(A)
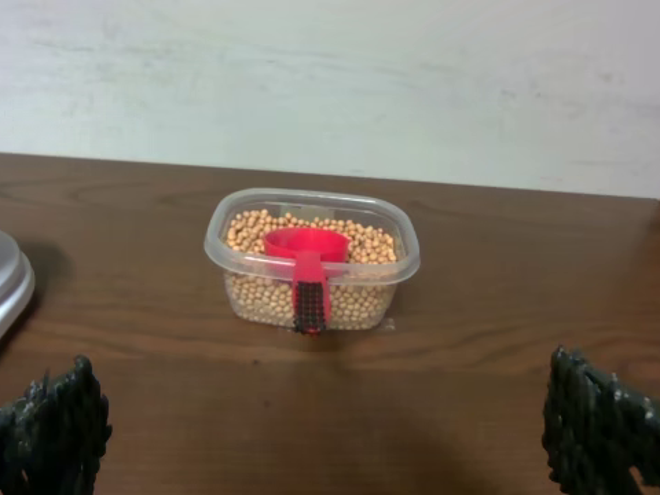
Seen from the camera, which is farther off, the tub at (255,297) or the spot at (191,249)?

That would be the spot at (191,249).

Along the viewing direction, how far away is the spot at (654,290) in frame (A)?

It's 45.7 centimeters away.

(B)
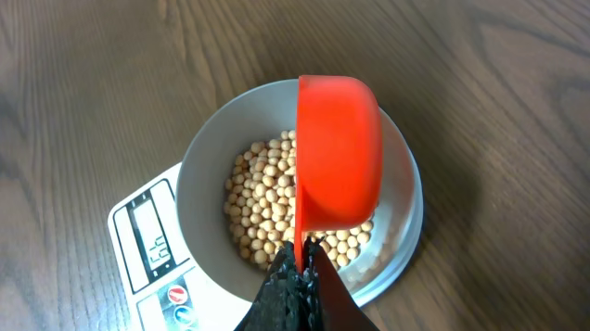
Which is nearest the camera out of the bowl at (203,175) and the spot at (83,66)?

It looks like the bowl at (203,175) is nearer.

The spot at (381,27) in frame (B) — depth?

It's about 28.4 centimeters away.

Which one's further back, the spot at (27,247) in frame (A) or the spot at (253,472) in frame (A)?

The spot at (27,247) in frame (A) is more distant.

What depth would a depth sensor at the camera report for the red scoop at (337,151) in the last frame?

Estimated at 9.3 centimeters.

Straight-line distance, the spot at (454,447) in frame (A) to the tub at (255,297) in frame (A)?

Approximately 16.5 centimeters.

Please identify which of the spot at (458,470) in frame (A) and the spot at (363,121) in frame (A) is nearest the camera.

The spot at (458,470) in frame (A) is closer.

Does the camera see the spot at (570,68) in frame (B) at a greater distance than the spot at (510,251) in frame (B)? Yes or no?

yes

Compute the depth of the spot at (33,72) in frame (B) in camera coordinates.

I'd say 34.0 centimeters.

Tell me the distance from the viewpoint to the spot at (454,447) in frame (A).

27.8 centimeters from the camera.

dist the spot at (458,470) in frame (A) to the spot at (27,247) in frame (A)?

My estimate is 41.6 centimeters.

